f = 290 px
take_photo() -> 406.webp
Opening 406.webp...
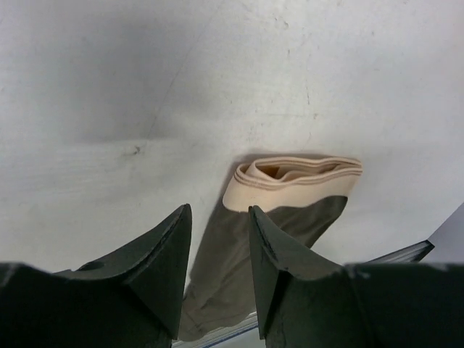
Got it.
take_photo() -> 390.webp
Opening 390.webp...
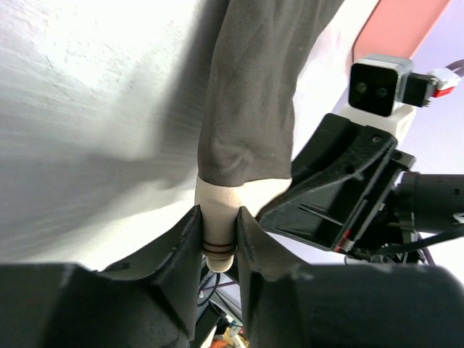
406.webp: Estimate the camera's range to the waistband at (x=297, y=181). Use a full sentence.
From the look of it, the waistband at (x=297, y=181) is 23.3 centimetres from the camera.
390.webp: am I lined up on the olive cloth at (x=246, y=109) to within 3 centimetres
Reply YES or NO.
NO.
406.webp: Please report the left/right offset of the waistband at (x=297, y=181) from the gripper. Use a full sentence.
The TCP must translate sideways to align with the waistband at (x=297, y=181), by 5.9 centimetres right.
